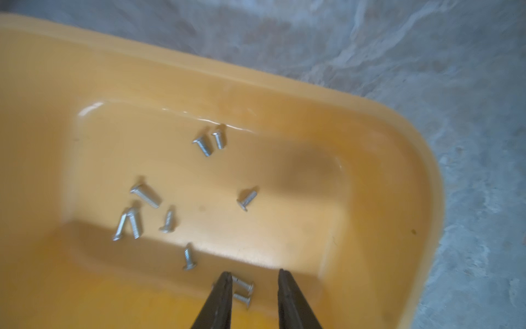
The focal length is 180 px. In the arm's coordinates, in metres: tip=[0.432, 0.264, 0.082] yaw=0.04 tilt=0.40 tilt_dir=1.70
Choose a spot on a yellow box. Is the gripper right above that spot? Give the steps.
Yellow box: at (385, 216)
Going straight down, the gripper lands at: (258, 234)
Offset right in the picture ~ 0.070 m
Offset up in the picture ~ 0.029 m
Picture right, in the arm's axes = (cos(yaw), sin(yaw)) = (cos(0.04), sin(0.04)) = (0.999, 0.040)
Picture up, in the arm's axes = (-sin(yaw), cos(yaw)) = (-0.040, 0.999)
Move = offset right * picture right + offset up * picture up = 0.070 * (0.999, 0.040) + 0.029 * (-0.040, 0.999) = (0.069, 0.032) m
New position = tip + move = (0.432, 0.264) + (0.069, 0.032) = (0.501, 0.296) m
Distance to move = sqrt(0.069**2 + 0.032**2) = 0.076 m
Lined up (within 0.02 m)? 0.076 >= 0.02, so no
